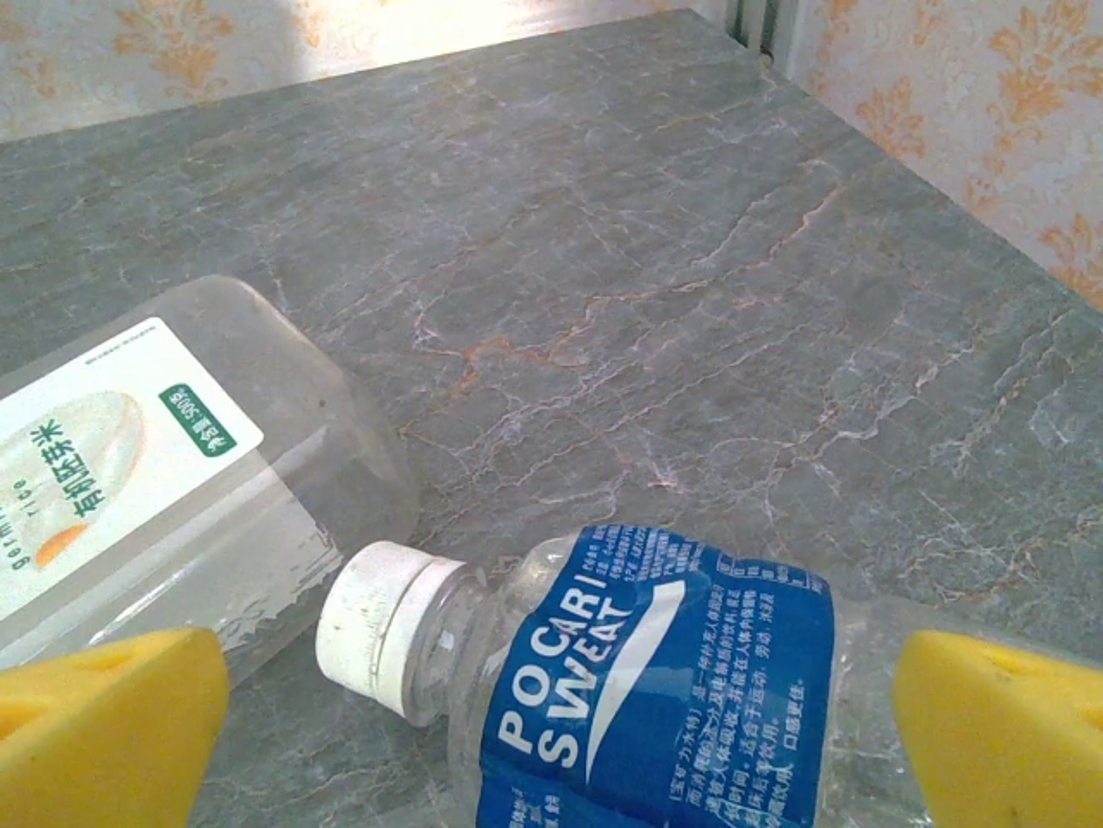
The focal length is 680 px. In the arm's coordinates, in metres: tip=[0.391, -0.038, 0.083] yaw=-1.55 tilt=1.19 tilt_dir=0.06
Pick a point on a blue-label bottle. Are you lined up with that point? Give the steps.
Blue-label bottle: pixel (655, 690)
Going straight down, the gripper lands at: (567, 689)
Gap right in the image ≈ 0.013 m
Gap up in the image ≈ -0.001 m
Image right, in the arm's axes = (cos(yaw), sin(yaw)) = (cos(-1.55), sin(-1.55)) = (0.021, -1.000)
Image up, in the arm's axes = (-sin(yaw), cos(yaw)) = (1.000, 0.021)
Move = gap right * image right + gap up * image up = 0.013 * (0.021, -1.000) + (-0.001) * (1.000, 0.021) = (-0.001, -0.013) m
Target = tip + move = (0.391, -0.038) + (-0.001, -0.013) = (0.390, -0.051) m
Length of the move = sqrt((-0.001)^2 + (-0.013)^2) = 0.013 m
Lined up (within 0.02 m)? 0.013 < 0.02, so yes
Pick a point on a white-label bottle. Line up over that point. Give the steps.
White-label bottle: pixel (121, 457)
Going straight down, the gripper lands at: (567, 689)
Gap right in the image ≈ -0.097 m
Gap up in the image ≈ 0.052 m
Image right, in the arm's axes = (cos(yaw), sin(yaw)) = (cos(-1.55), sin(-1.55)) = (0.021, -1.000)
Image up, in the arm's axes = (-sin(yaw), cos(yaw)) = (1.000, 0.021)
Move = gap right * image right + gap up * image up = -0.097 * (0.021, -1.000) + 0.052 * (1.000, 0.021) = (0.050, 0.098) m
Target = tip + move = (0.391, -0.038) + (0.050, 0.098) = (0.441, 0.060) m
Length of the move = sqrt(0.050^2 + 0.098^2) = 0.110 m
Lined up to begin with (within 0.02 m)? 0.110 >= 0.02, so no
